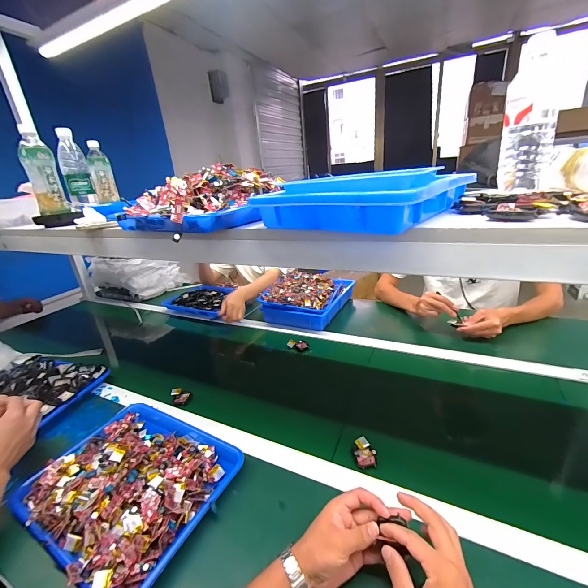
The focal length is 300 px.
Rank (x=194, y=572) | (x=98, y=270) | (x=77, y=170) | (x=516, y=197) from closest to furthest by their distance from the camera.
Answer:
1. (x=516, y=197)
2. (x=194, y=572)
3. (x=77, y=170)
4. (x=98, y=270)

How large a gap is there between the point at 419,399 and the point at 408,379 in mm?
78

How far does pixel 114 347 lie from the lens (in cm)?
155.7

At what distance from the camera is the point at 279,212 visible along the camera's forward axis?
37.8cm

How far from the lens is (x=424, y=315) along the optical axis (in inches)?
34.80

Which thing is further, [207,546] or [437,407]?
[437,407]

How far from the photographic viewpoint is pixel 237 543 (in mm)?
429

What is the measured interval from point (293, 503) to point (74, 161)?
89.4 centimetres

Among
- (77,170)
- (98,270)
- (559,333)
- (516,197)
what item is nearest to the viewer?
(516,197)

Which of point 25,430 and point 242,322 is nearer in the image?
point 25,430

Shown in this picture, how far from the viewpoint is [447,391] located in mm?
1063

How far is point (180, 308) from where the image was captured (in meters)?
1.16

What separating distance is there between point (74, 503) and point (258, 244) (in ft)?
1.56

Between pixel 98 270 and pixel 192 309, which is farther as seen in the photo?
pixel 98 270

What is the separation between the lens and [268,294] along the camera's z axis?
103.2 centimetres

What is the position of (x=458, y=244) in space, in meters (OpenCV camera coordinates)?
(0.178, -0.054, 0.324)

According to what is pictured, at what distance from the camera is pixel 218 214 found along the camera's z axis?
398 millimetres

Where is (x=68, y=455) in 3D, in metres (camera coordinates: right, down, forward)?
(-0.403, 0.288, 0.535)

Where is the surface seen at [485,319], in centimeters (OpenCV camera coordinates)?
(51.4, 6.9, 80.4)

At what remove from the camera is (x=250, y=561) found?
413 millimetres

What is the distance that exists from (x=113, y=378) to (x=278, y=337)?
1125 millimetres

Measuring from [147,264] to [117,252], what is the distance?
0.79 metres

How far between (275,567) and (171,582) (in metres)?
0.16
